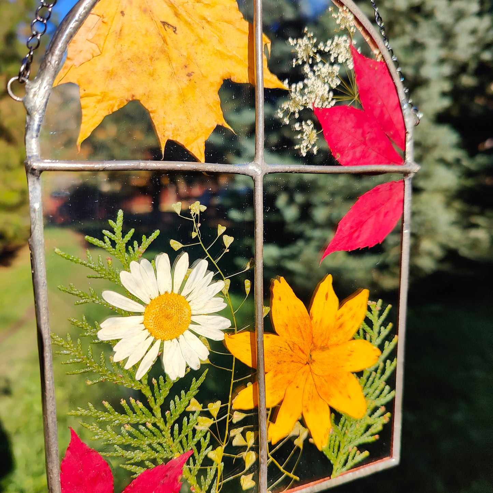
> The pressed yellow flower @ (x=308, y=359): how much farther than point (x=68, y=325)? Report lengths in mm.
Around 41mm, I think.
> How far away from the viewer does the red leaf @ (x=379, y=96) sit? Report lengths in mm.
Roughly 268mm from the viewpoint.
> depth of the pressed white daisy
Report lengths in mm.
I'd estimate 232mm.
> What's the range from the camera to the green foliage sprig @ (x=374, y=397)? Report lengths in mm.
Approximately 281mm.
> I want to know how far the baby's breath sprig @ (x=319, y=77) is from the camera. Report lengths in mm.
Roughly 250mm from the viewpoint.
